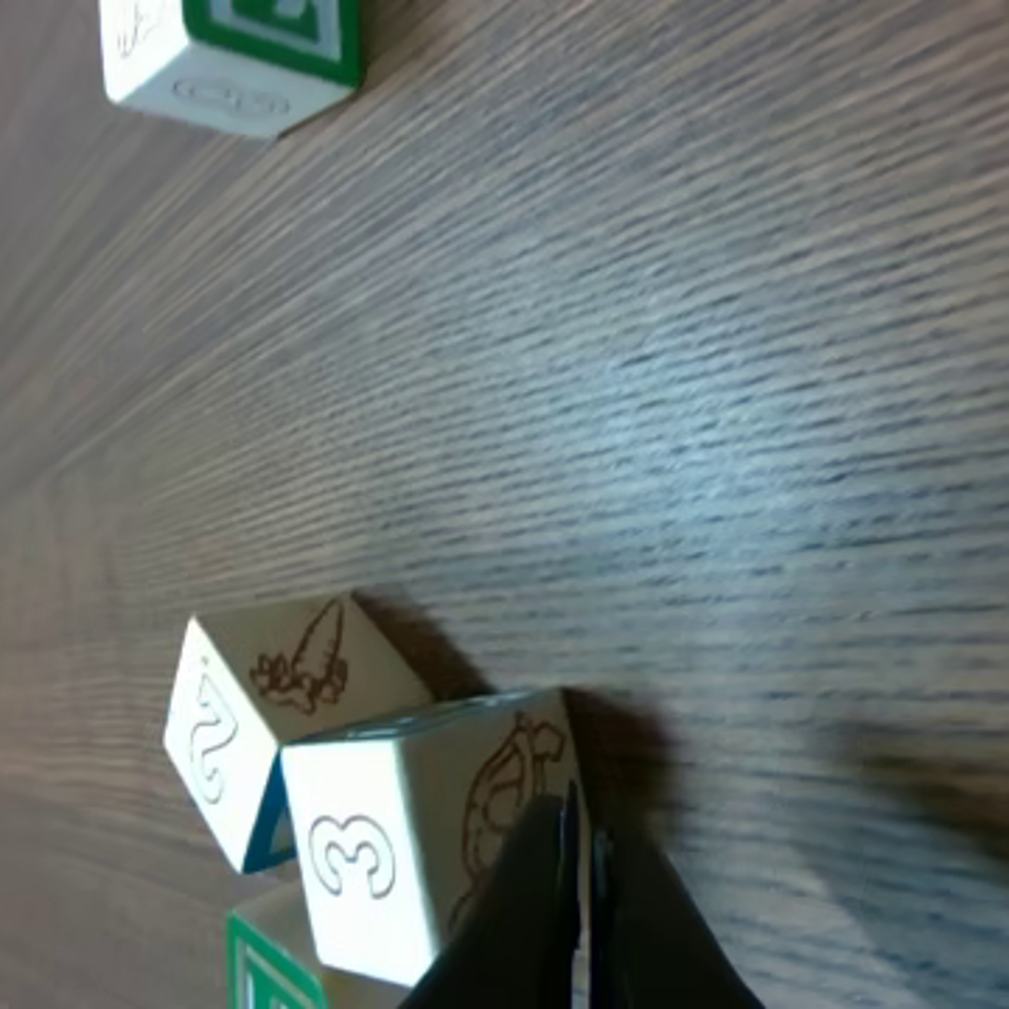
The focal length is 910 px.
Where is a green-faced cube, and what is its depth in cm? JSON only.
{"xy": [228, 65], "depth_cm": 13.8}
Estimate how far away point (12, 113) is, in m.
0.276
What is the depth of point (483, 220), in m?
0.134
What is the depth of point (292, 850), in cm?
14.3
